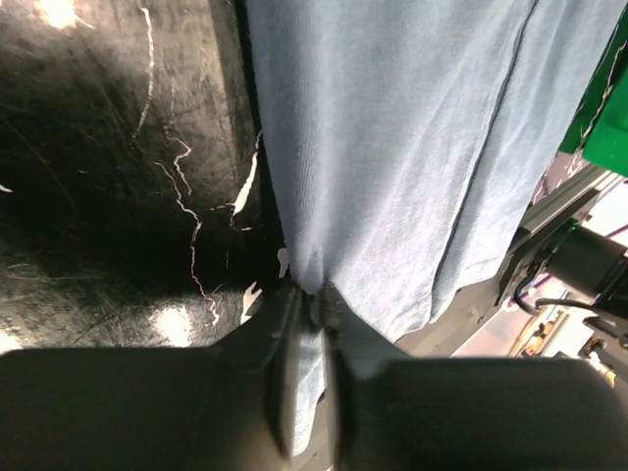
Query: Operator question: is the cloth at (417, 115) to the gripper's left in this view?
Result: No
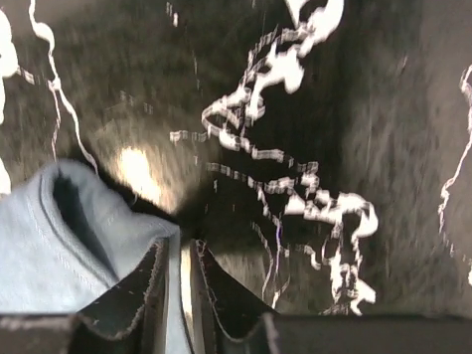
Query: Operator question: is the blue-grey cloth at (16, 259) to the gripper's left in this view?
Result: Yes
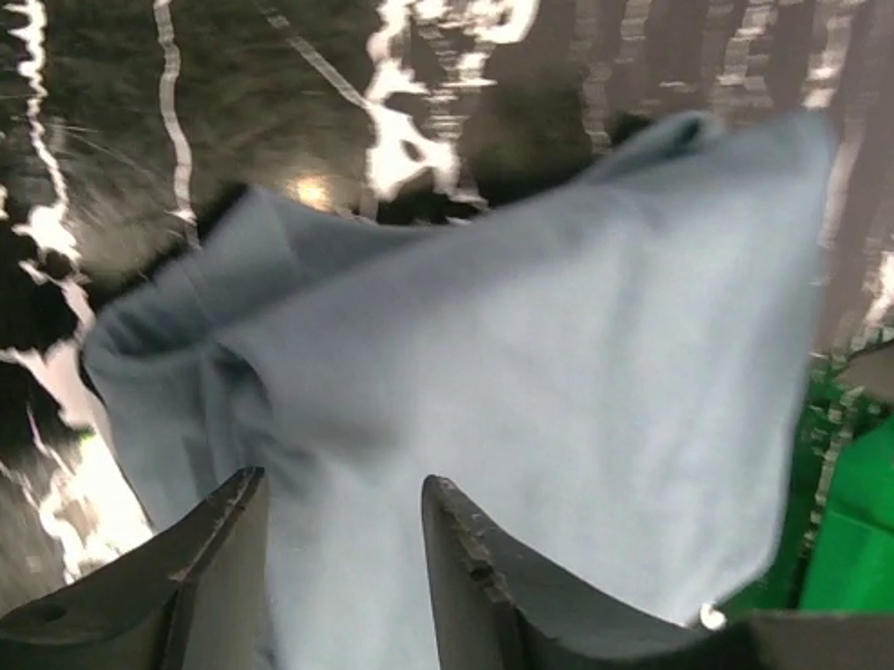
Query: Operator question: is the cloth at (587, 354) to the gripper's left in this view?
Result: No
